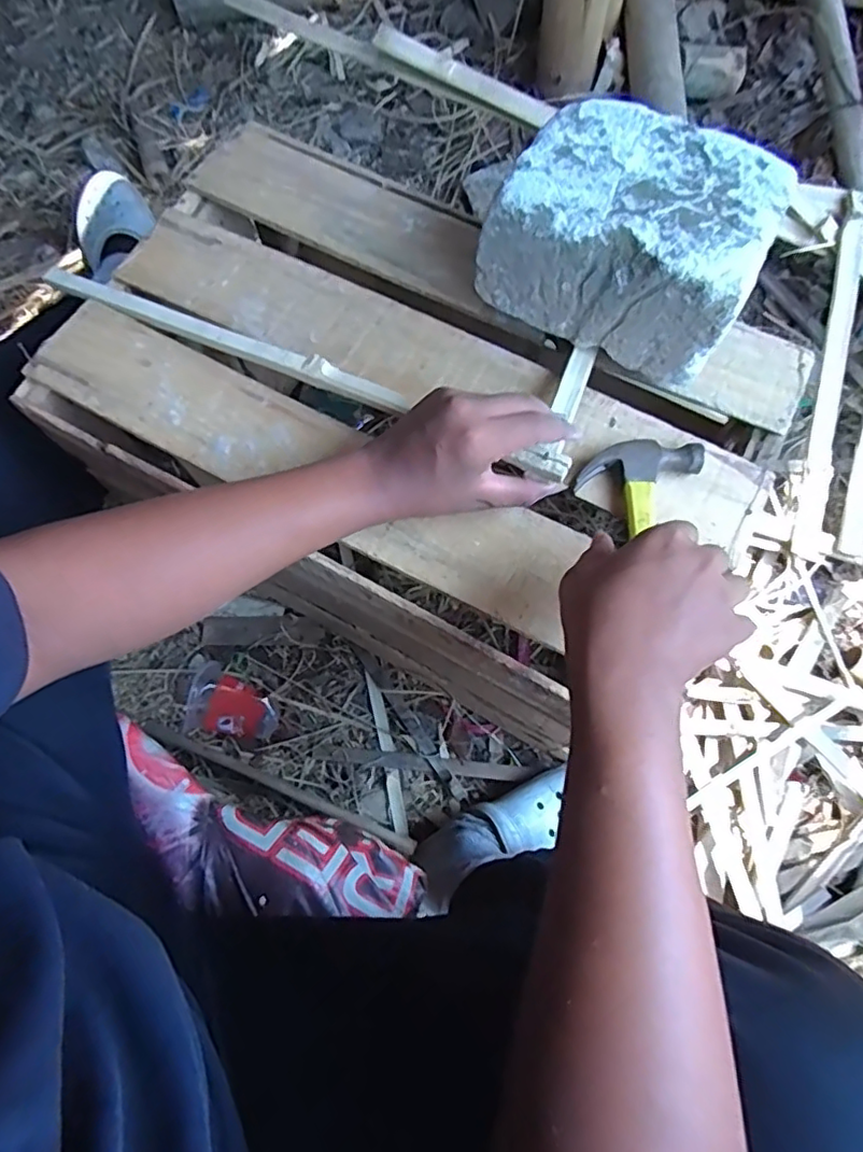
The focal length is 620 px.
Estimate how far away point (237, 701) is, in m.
0.739
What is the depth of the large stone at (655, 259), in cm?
50.6
